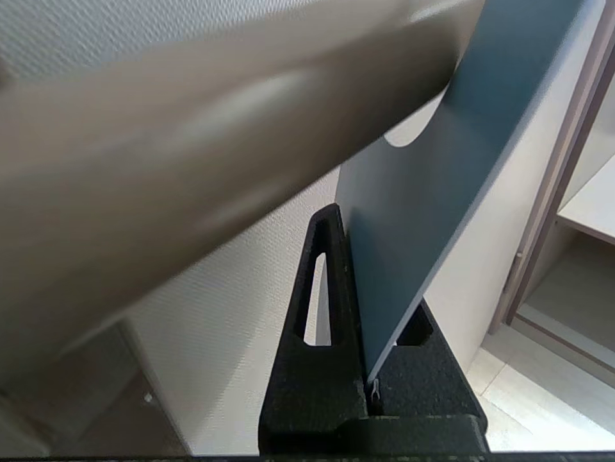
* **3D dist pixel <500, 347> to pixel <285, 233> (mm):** 1071
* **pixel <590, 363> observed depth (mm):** 1021
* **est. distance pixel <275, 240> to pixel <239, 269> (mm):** 25
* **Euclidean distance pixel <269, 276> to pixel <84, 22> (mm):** 148
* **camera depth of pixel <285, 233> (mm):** 229
